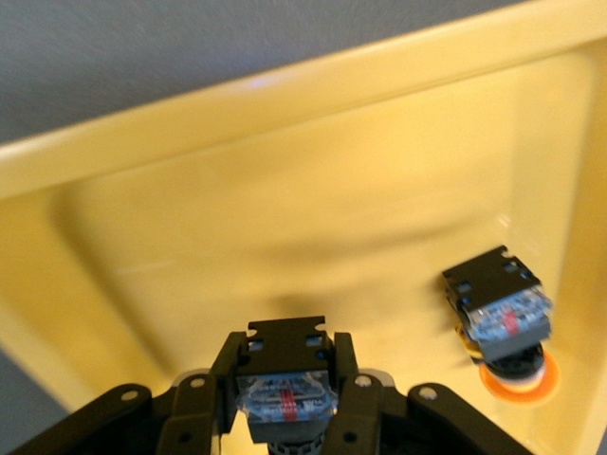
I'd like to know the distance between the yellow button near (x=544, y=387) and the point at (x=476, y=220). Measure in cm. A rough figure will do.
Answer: approximately 10cm
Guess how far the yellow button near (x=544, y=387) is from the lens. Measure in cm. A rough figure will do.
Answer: approximately 19cm
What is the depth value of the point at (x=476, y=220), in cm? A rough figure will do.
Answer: approximately 17cm
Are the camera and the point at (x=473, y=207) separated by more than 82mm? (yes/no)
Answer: yes
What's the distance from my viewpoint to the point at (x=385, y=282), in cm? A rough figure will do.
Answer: approximately 18cm
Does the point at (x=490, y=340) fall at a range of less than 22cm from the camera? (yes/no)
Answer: yes
